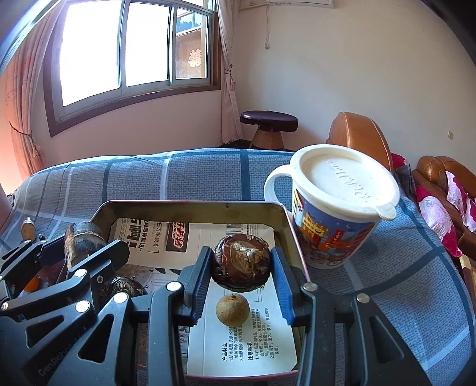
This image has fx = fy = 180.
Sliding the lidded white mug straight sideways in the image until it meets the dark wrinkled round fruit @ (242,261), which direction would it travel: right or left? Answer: left
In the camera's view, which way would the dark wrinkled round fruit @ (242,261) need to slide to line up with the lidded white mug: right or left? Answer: right
